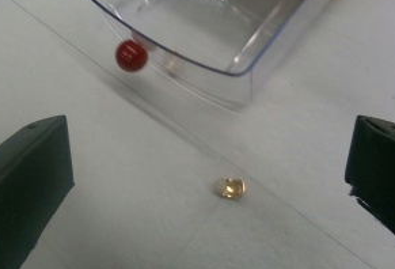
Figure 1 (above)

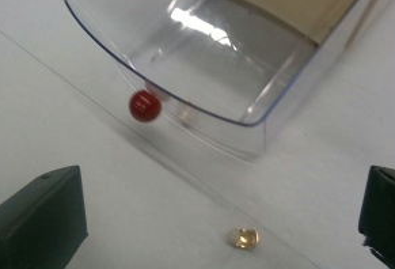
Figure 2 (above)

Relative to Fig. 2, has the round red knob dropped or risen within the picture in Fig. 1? Risen.
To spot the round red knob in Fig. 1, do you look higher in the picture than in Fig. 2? Yes.
